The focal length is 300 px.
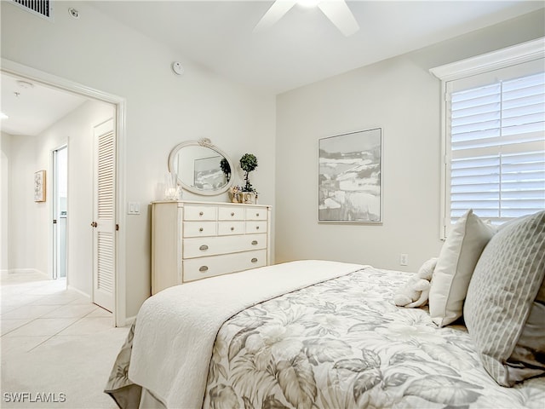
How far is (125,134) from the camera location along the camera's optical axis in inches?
108

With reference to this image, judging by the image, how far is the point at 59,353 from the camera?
2.19 metres

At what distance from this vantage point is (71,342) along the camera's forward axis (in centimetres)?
238

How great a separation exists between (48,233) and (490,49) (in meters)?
6.42

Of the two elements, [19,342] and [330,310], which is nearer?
[330,310]

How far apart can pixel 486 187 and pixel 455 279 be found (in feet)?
6.94

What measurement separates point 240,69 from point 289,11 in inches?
45.8

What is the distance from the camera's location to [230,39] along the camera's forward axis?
296cm

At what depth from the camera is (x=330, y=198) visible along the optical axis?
3664 mm

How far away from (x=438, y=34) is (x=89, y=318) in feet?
14.3

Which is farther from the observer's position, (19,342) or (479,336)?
(19,342)

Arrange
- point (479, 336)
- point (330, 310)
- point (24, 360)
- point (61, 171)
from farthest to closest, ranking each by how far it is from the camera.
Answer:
1. point (61, 171)
2. point (24, 360)
3. point (330, 310)
4. point (479, 336)

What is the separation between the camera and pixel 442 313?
3.39ft

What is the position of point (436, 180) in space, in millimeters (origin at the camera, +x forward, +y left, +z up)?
(2951, -1611, 238)

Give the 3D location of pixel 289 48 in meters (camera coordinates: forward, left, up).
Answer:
(3.09, -0.18, 1.61)

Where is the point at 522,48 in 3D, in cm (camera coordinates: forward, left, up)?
(248, -206, 128)

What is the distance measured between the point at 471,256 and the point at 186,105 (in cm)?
307

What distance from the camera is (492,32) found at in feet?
8.83

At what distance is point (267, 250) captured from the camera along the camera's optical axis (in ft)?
11.8

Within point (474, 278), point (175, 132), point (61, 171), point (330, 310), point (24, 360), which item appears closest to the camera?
point (474, 278)

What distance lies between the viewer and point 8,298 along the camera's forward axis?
3736 mm

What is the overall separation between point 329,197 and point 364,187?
44 centimetres

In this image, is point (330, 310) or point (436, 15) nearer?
point (330, 310)
